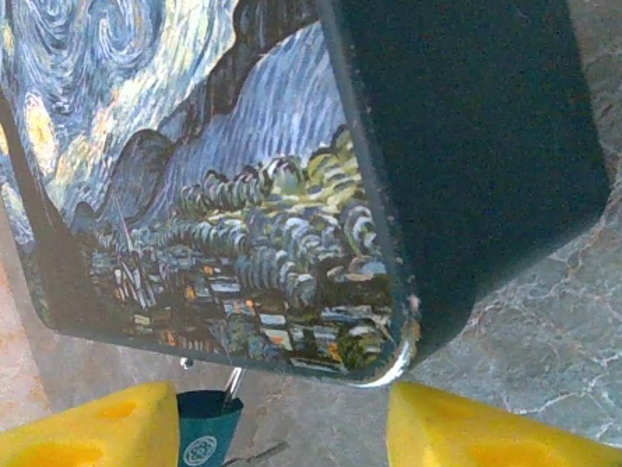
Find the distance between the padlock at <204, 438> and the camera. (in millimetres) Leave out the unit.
155
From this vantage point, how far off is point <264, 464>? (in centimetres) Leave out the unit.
25.6
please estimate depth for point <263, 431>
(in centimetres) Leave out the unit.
24.9
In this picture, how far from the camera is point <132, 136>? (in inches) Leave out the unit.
4.2
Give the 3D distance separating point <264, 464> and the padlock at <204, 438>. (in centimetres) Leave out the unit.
11.3
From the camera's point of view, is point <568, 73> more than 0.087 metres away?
yes
